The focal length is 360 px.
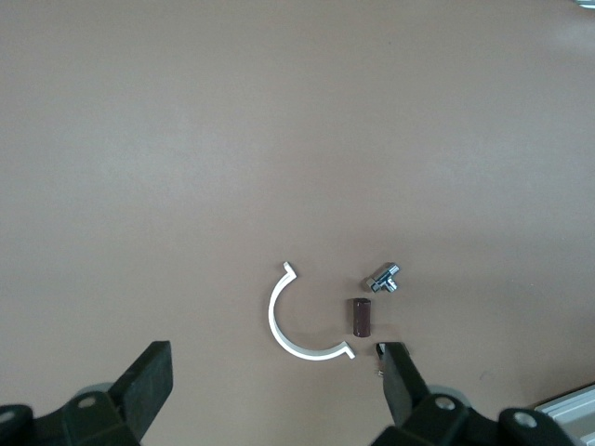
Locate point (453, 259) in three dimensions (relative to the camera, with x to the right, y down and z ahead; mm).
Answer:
(266, 57, 626)

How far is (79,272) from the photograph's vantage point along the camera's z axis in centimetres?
60.8

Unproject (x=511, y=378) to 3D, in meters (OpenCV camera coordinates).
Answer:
(0.385, 0.276, 0.650)

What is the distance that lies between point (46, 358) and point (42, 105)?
0.428 metres

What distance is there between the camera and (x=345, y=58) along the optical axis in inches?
23.21

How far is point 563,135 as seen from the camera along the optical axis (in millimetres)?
613

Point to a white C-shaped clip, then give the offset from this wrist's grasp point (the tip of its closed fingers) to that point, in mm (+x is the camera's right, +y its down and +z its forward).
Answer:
(276, 331), offset (-30, 114, 443)

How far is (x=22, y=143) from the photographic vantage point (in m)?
0.586

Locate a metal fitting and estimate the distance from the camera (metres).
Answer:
(385,277), 0.606 metres

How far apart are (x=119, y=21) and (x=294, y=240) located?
452mm

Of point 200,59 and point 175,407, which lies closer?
point 200,59

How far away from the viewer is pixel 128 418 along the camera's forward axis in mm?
116

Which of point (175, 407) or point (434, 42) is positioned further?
point (175, 407)

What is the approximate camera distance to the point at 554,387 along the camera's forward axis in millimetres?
654

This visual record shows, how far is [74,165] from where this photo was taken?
0.592 m

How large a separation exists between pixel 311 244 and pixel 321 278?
0.060m

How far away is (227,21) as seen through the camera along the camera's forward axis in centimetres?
57.9

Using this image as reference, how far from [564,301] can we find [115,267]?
791 mm
